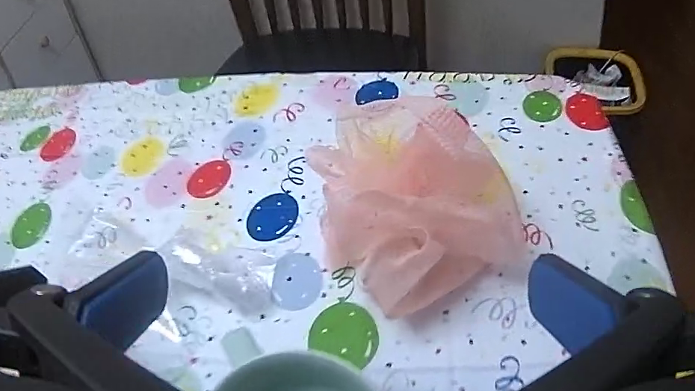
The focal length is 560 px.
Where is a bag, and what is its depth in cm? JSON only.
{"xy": [419, 199], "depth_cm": 28.0}
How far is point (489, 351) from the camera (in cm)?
29.3
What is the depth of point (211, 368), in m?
0.31
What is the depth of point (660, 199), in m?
1.21
